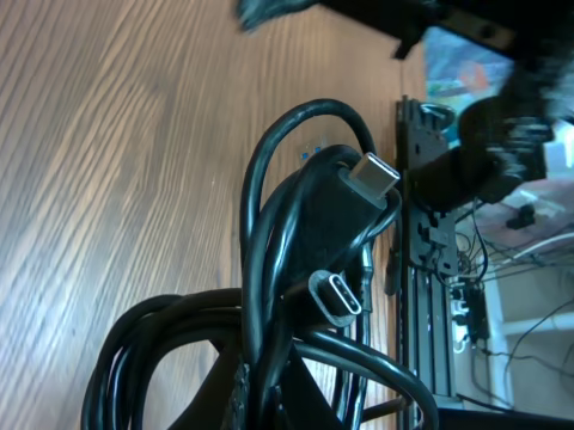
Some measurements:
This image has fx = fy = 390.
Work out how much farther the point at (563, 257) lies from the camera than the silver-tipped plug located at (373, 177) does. Roughly 135.5 centimetres
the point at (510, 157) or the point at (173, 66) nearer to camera The point at (510, 157)
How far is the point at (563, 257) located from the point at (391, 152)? Roughly 132.1 centimetres
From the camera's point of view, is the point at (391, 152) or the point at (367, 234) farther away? The point at (391, 152)
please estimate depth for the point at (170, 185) Roughly 36.6 centimetres
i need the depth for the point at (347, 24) Roughly 57.9 centimetres
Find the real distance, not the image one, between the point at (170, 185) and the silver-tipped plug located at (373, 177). Roughly 28.2 centimetres
